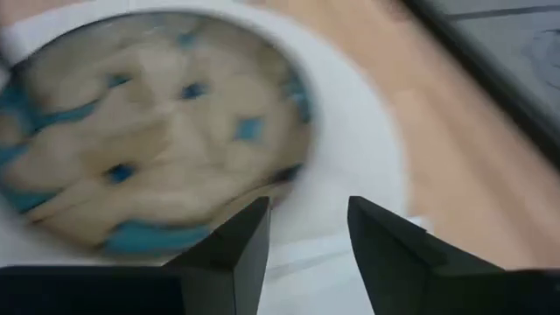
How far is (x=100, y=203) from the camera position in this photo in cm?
16.0

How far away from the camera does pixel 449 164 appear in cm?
23.5

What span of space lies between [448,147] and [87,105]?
289mm

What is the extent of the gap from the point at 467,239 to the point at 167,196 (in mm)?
208

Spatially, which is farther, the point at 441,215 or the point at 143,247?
the point at 441,215

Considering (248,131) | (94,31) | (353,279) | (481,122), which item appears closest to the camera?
(353,279)

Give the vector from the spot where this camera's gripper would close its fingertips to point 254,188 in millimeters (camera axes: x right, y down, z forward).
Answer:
(-28, 0, 69)

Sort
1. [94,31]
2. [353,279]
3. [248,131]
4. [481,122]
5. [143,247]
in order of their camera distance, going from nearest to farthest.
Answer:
1. [143,247]
2. [353,279]
3. [248,131]
4. [94,31]
5. [481,122]

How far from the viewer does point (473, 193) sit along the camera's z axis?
0.223 metres

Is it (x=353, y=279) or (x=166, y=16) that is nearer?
(x=353, y=279)

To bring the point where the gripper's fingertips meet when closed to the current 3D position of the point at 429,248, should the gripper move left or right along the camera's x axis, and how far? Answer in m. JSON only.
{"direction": "right", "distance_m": 0.023}

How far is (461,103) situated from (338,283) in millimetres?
222

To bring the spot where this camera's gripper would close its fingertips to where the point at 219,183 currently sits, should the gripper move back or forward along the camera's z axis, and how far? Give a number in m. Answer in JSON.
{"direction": "forward", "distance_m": 0.069}

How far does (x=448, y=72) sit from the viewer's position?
0.991ft

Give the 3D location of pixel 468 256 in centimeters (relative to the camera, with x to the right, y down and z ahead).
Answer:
(4.1, 2.1, 6.2)

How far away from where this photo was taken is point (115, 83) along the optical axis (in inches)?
8.52

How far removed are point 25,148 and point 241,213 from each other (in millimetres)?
165

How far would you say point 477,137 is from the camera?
10.08 inches

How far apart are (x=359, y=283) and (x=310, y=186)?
0.070 meters

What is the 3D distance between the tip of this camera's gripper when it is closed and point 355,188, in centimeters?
10.8

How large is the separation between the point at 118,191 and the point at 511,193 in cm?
29.0

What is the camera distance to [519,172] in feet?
0.788

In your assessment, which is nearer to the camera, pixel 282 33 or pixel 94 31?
pixel 94 31

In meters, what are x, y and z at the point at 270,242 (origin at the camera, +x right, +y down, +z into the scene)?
(-0.007, 0.052, 0.178)

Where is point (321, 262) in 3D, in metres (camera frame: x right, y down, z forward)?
(0.024, 0.064, 0.175)

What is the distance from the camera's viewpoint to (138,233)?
0.155m

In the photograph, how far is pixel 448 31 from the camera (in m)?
0.318
